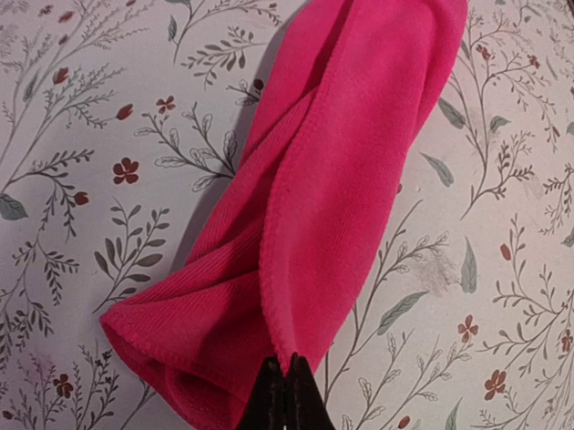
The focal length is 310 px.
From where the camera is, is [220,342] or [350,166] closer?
[220,342]

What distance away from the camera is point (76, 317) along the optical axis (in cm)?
13.4

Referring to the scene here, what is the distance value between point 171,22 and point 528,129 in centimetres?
27.6

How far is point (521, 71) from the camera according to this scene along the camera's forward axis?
19.7cm

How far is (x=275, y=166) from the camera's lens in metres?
0.140

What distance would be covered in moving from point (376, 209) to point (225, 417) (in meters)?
0.118

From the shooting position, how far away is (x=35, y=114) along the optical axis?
15.7 centimetres

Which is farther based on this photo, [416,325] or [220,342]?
[416,325]

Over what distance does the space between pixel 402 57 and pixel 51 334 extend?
0.263m

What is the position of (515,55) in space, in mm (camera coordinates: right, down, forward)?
(206, -143, 202)

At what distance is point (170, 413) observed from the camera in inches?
5.01

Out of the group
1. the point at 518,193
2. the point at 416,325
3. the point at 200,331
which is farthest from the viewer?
the point at 518,193

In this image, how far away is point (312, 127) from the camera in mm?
143

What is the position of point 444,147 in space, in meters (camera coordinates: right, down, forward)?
(0.096, -0.041, 0.171)

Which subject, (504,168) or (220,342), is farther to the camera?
(504,168)

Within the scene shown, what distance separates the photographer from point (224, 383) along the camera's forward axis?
11.8 cm

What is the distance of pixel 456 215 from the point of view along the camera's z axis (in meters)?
0.161

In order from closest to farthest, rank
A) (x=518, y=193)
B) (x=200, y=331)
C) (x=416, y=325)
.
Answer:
(x=200, y=331) < (x=416, y=325) < (x=518, y=193)

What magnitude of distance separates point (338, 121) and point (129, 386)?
6.80 inches

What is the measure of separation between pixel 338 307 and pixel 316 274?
1.8cm

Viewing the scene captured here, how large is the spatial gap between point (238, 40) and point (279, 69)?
1.81 inches

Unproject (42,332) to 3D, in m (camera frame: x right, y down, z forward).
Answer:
(-0.138, 0.066, 0.129)

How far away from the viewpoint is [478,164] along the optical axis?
0.559ft
